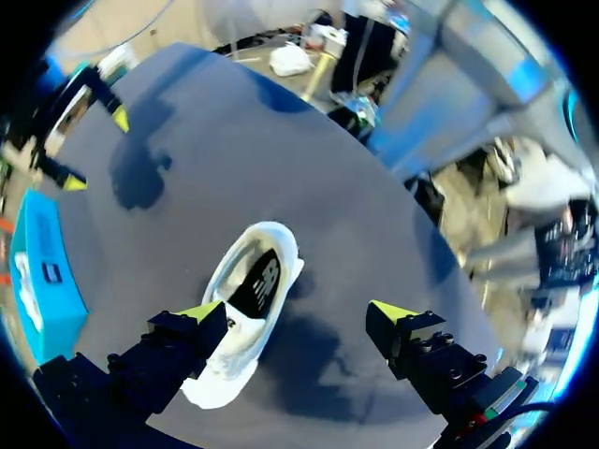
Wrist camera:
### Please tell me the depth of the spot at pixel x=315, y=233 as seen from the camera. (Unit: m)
The distance between the lens and the spot at pixel x=315, y=233 is 0.295 m.

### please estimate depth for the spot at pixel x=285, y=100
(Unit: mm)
The range from the camera to the spot at pixel x=285, y=100 is 341 mm.

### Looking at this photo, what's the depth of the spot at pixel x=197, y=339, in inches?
The spot at pixel x=197, y=339 lies at roughly 2.7 in from the camera.

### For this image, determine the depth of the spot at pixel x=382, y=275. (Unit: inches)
The spot at pixel x=382, y=275 is at a depth of 11.6 in.

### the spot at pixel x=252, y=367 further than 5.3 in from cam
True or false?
true

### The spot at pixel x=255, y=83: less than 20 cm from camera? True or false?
false

